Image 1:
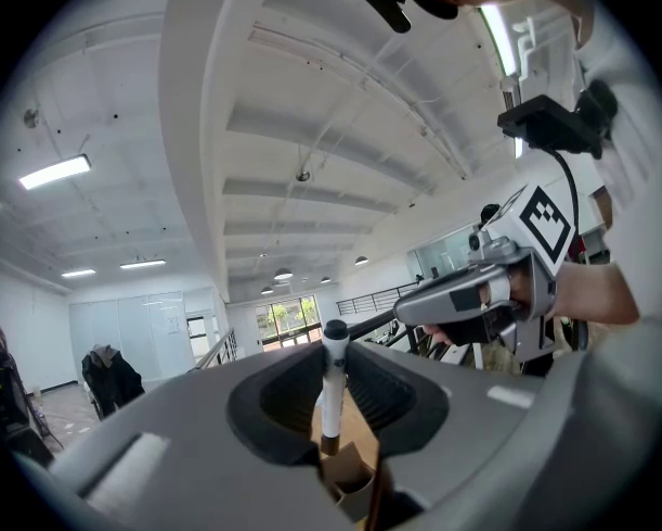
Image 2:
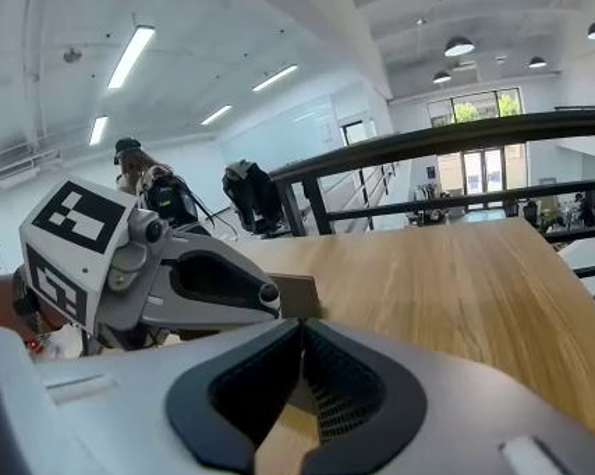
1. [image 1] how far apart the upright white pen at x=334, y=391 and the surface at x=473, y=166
Around 5.70 meters.
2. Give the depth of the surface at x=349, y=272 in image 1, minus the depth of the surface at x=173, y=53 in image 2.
3.85 meters.
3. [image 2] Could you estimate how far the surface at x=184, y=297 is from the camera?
Around 0.15 meters.
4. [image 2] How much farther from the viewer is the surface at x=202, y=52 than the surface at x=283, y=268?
Around 2.43 meters.
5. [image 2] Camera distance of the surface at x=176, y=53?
Around 2.75 meters.
